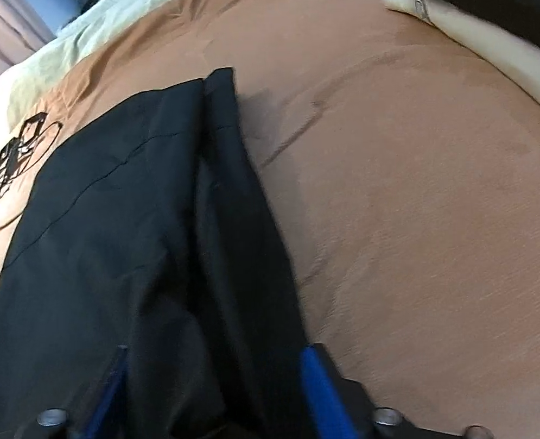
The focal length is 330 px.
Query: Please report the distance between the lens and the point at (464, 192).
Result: 16.5 cm.
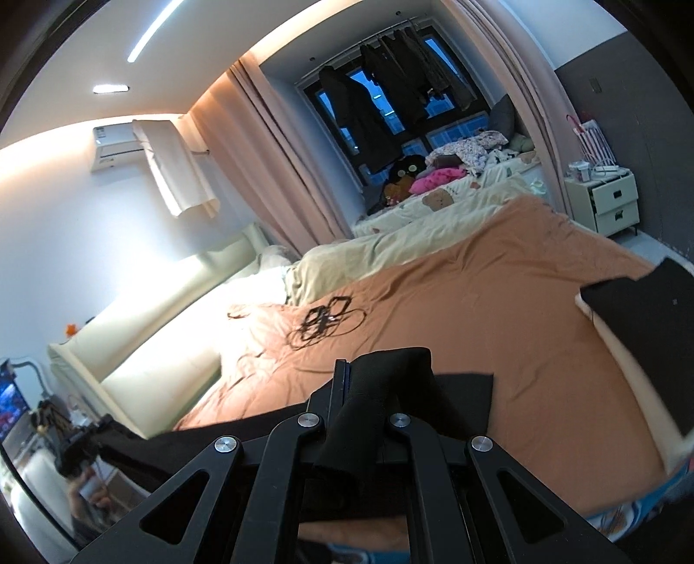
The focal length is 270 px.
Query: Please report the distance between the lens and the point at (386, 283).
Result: 105.8 cm.
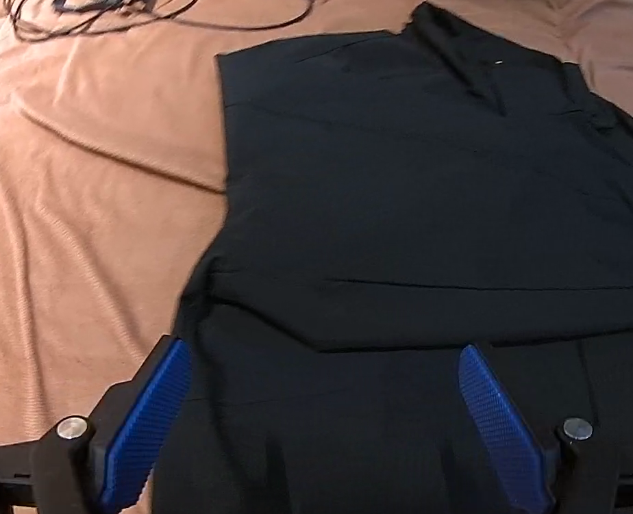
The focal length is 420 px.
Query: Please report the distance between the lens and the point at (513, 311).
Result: 24.6 cm.
